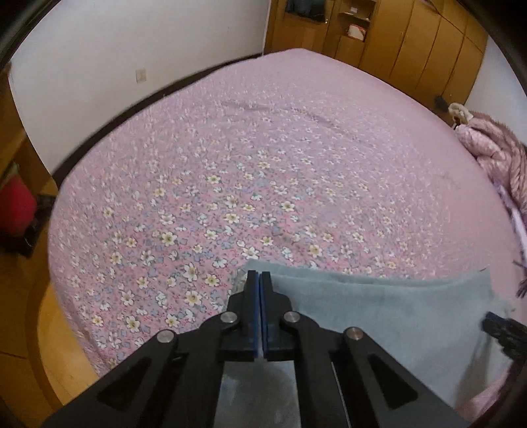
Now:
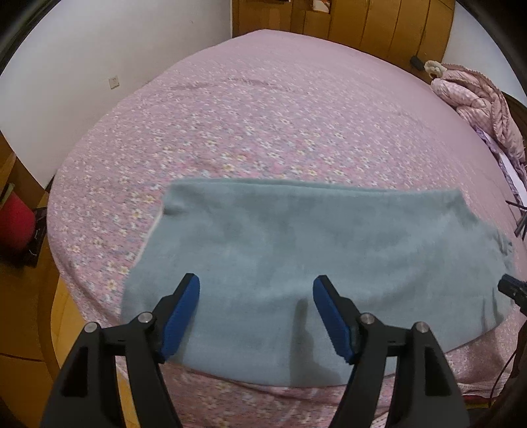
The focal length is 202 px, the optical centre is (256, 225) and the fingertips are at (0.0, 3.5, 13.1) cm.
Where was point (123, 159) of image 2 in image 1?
[163, 199]
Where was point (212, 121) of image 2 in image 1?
[285, 169]
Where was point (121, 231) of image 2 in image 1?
[169, 319]
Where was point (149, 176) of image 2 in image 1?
[209, 243]
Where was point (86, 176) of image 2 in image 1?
[106, 209]
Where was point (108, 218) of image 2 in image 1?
[146, 293]
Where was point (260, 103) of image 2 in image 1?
[332, 153]
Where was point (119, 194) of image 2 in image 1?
[163, 260]
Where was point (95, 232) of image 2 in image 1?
[125, 306]
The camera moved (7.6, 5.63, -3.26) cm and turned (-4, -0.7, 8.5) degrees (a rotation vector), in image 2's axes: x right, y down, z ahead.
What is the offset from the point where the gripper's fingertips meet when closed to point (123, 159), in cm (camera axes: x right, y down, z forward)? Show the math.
Match in image 1: (163, 199)
Lens distortion: too large to triangulate
Depth ≈ 19.1 cm
Right of the camera ≈ -15.7 cm
Down from the camera ≈ -7.8 cm
From the fingertips = (right, down, depth) − fingertips = (-15.7, -7.8, 19.1) − (0.0, 3.5, 13.1) = (-15.7, -11.3, 6.0) cm
Between the fingers? no
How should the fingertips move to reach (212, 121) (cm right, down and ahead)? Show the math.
Match in image 1: (285, 169)
Lens distortion: too large to triangulate
Depth ≈ 22.2 cm
Right of the camera ≈ -5.5 cm
Down from the camera ≈ -12.9 cm
From the fingertips = (right, down, depth) − fingertips = (-5.5, -12.9, 22.2) − (0.0, 3.5, 13.1) = (-5.5, -16.4, 9.1) cm
Between the fingers? no
